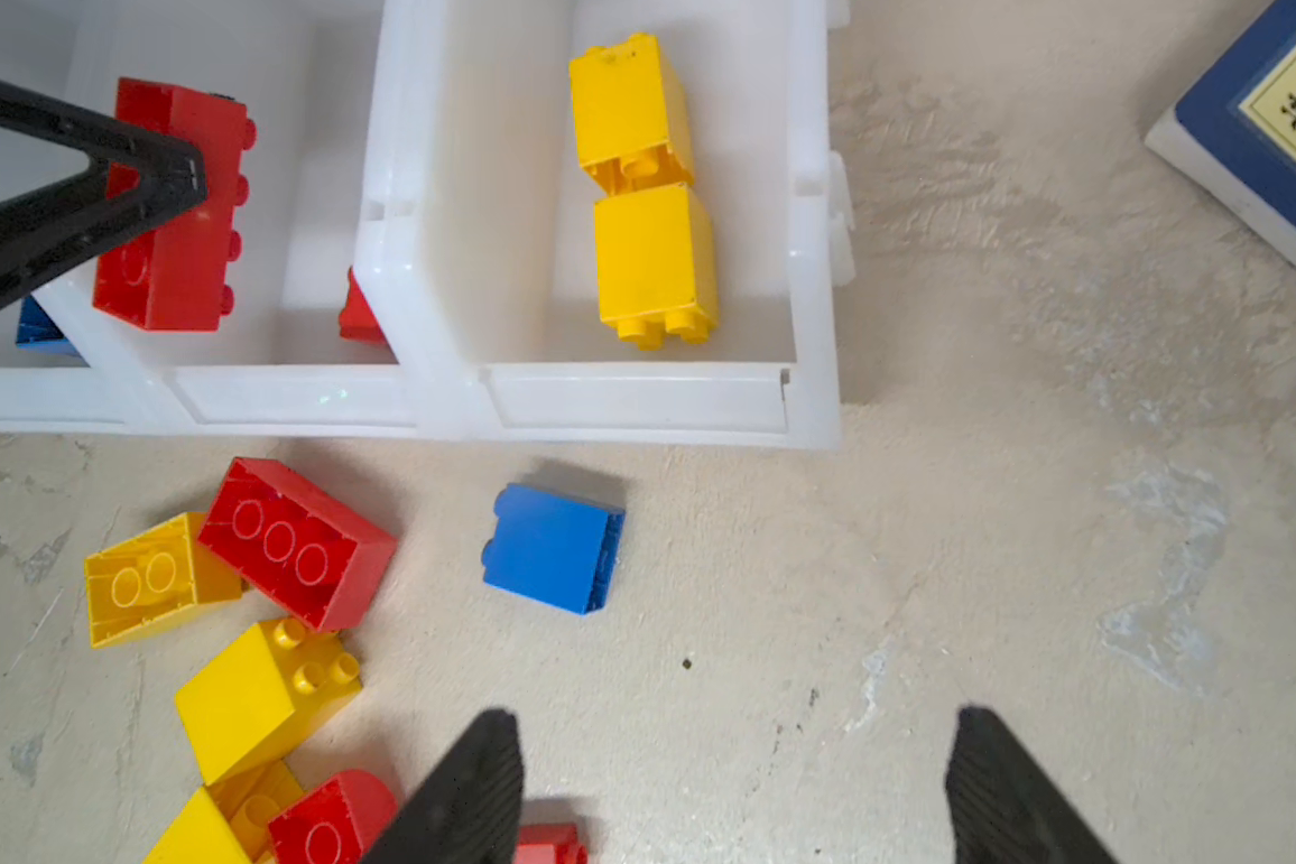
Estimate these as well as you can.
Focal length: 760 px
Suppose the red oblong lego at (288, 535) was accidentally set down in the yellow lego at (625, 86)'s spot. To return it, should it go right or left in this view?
left
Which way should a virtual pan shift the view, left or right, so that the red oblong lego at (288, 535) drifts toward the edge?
right
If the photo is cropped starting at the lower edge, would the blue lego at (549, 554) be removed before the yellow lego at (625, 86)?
yes
